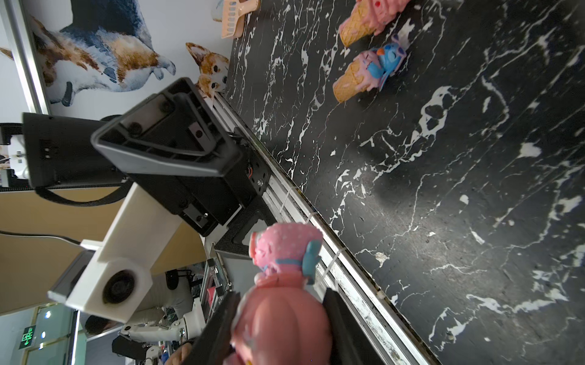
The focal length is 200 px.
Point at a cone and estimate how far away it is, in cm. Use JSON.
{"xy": [344, 86], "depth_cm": 23.5}
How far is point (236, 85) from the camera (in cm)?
54.2
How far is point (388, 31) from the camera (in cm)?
22.5
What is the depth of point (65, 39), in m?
0.447
